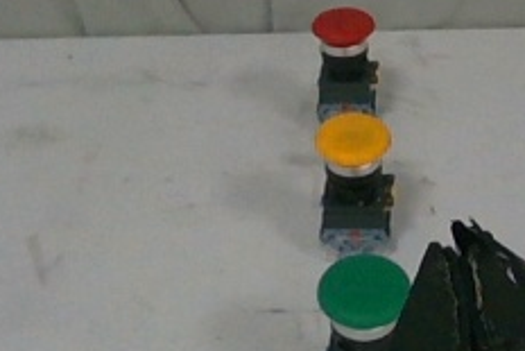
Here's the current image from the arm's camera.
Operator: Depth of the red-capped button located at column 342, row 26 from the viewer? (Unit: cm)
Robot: The depth is 54.0 centimeters.
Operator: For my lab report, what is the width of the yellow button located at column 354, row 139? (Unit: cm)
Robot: 3.6 centimeters or so.
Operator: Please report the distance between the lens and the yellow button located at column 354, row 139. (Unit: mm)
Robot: Roughly 445 millimeters.
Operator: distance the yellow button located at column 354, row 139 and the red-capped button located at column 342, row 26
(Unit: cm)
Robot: I'd say 11.3 centimeters.
